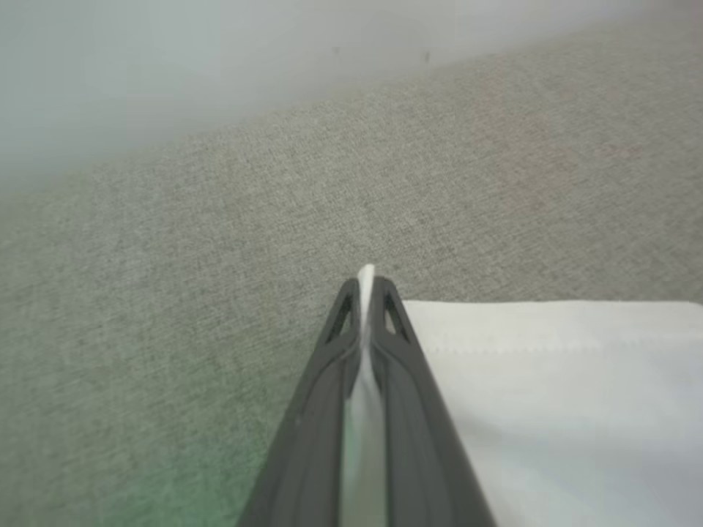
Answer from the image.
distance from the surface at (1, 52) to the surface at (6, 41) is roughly 7 millimetres
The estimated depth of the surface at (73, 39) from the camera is 196 millimetres.
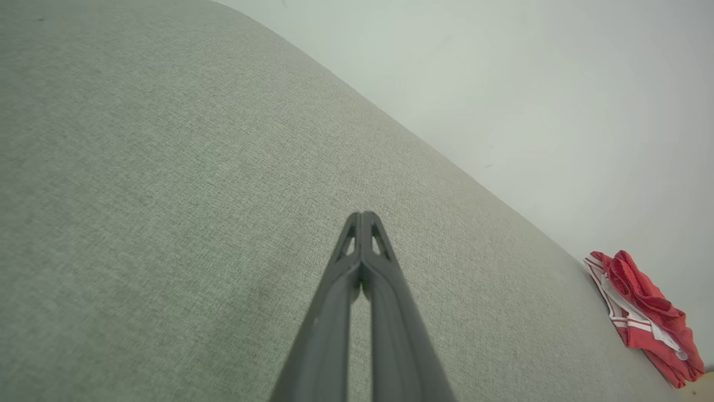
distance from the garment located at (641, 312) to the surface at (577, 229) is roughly 331 millimetres
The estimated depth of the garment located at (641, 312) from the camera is 370 millimetres.
